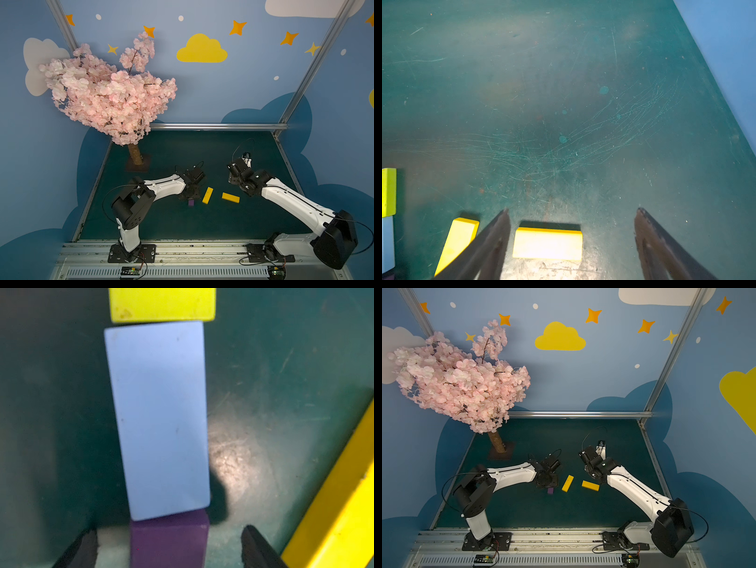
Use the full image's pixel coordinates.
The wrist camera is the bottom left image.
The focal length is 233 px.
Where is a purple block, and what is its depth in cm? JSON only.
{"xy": [168, 552], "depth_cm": 8.3}
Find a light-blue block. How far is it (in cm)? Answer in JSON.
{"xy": [160, 418], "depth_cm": 7.3}
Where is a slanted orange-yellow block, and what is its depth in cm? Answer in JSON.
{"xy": [368, 490], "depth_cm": 9.6}
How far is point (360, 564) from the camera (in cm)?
10.6
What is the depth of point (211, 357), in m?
0.085
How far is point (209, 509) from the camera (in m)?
0.101
